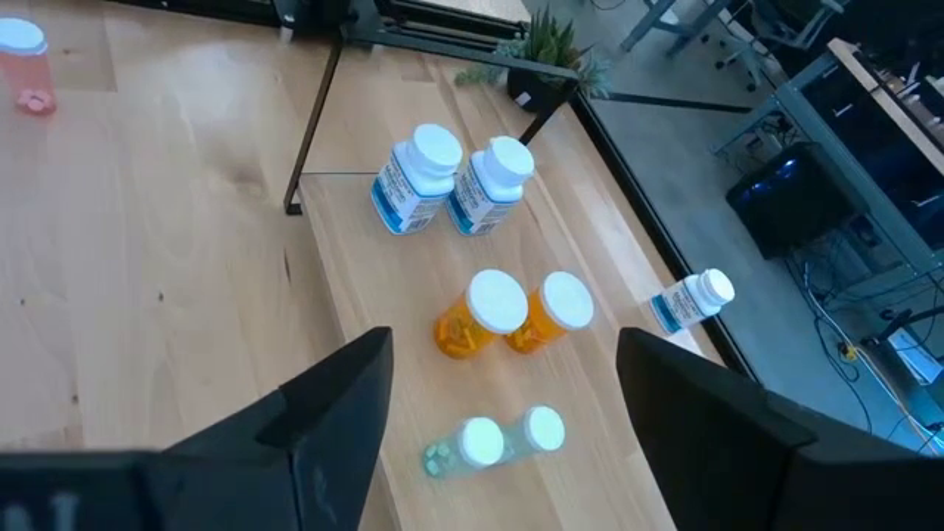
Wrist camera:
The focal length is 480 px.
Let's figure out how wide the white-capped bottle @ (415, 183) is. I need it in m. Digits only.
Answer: 0.05
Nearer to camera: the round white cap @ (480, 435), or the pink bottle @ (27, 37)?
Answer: round white cap
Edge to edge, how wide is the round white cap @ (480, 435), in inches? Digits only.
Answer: 1
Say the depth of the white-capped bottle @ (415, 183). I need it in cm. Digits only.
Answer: 35
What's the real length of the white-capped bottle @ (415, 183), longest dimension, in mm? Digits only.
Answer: 90
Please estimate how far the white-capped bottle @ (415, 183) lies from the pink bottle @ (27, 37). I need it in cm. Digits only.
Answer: 26
